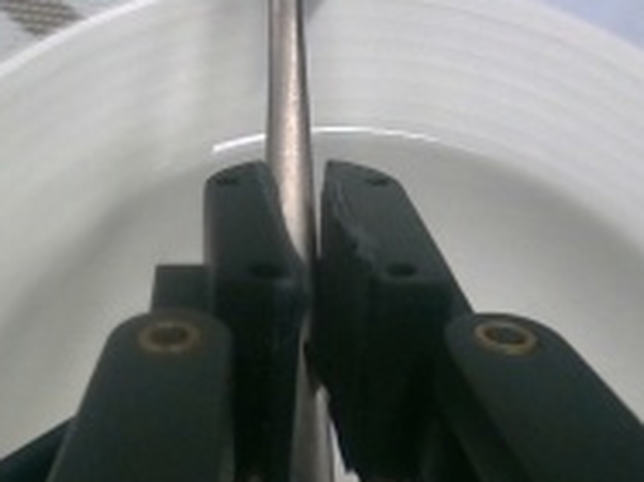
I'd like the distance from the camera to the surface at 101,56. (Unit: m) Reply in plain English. The camera sees the surface at 101,56 at a depth of 0.127 m.
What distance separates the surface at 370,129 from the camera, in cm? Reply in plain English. Seen from the camera, the surface at 370,129 lies at a depth of 14.6 cm.
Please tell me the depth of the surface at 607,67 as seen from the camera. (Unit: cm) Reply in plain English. Measured from the camera, the surface at 607,67 is 15.2 cm away.
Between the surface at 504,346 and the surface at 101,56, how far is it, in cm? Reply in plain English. The 3D distance between the surface at 101,56 and the surface at 504,346 comes to 8.5 cm.
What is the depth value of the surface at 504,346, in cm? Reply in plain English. Relative to the camera, the surface at 504,346 sits at a depth of 8.0 cm.
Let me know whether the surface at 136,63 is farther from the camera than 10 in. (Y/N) N
